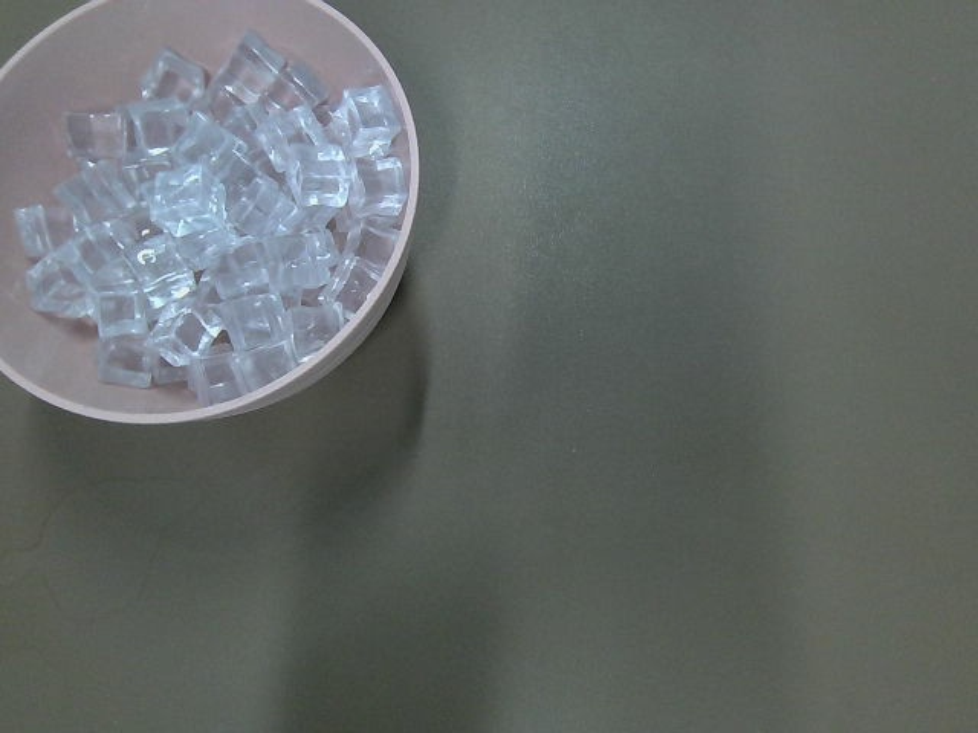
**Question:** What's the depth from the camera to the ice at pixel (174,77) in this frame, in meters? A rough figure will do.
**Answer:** That's 0.34 meters.

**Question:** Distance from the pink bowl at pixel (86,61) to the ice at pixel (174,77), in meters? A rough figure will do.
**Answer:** The distance is about 0.04 meters.

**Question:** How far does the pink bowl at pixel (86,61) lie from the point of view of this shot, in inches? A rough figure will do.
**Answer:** Maybe 13 inches.

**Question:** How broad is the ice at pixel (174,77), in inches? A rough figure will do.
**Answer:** It's about 1 inch across.

